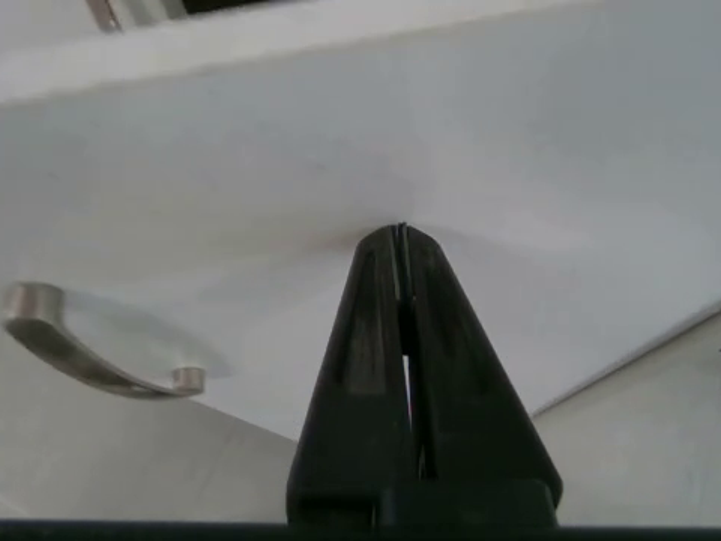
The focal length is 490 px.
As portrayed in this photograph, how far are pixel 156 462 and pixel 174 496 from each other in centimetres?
8.0

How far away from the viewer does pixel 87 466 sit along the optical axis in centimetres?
97.3

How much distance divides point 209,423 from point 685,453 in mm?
888

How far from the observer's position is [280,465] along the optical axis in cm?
93.0

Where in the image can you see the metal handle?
(96, 353)

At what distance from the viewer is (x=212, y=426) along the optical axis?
0.983 meters

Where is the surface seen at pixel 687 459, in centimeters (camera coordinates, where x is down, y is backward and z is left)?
(33.2, -85.4, -57.5)

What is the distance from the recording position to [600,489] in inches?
33.91

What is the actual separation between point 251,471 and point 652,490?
721mm

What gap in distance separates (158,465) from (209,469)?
10.6cm

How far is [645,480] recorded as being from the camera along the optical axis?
855mm

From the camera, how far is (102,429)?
1.006 m

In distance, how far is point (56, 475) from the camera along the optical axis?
0.971 metres

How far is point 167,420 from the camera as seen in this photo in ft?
3.294

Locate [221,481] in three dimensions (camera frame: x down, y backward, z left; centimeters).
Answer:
(40.1, -93.1, 26.3)
